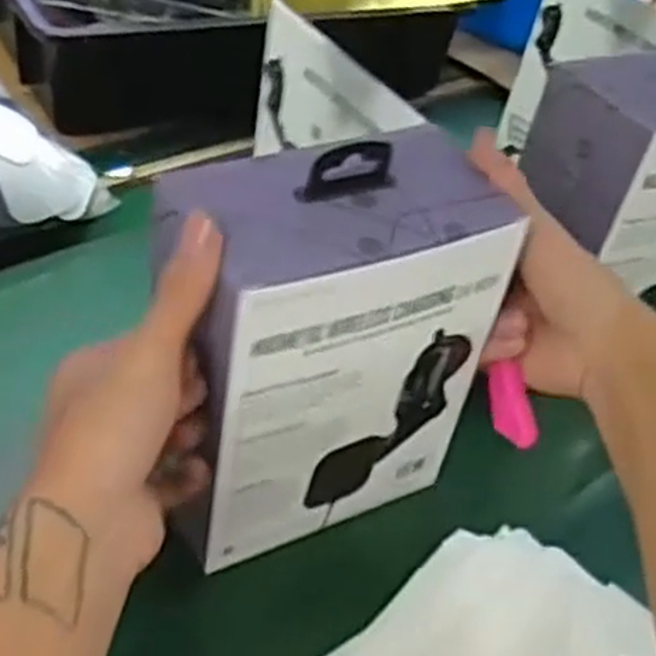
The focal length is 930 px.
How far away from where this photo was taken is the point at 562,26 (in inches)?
28.85

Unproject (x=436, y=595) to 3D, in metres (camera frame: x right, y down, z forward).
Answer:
(0.056, 0.138, 0.481)

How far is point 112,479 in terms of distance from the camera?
34.2cm

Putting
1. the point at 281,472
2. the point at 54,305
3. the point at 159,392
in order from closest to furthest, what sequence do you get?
the point at 159,392
the point at 281,472
the point at 54,305

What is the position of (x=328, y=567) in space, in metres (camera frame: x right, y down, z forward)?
(0.000, 0.130, 0.504)

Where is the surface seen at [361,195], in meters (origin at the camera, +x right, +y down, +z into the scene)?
(0.015, -0.059, 0.417)

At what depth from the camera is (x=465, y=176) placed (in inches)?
17.58

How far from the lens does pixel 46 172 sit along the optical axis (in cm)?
64.0

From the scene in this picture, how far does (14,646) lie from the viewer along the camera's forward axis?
0.294m

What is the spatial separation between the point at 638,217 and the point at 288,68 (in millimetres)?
229

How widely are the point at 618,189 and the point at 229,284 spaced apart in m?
0.273

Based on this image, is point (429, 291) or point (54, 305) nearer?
point (429, 291)

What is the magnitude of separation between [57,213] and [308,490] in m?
0.293

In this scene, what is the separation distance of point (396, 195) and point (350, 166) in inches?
1.07

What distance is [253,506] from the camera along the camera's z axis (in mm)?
464

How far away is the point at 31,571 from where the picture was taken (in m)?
0.311

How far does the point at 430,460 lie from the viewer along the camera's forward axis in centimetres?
53.8

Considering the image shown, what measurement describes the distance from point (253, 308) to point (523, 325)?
178 mm

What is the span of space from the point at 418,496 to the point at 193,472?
6.62 inches

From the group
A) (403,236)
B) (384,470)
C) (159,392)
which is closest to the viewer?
(159,392)

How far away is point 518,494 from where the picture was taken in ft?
1.787

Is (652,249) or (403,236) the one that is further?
(652,249)

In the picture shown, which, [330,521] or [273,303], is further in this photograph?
[330,521]
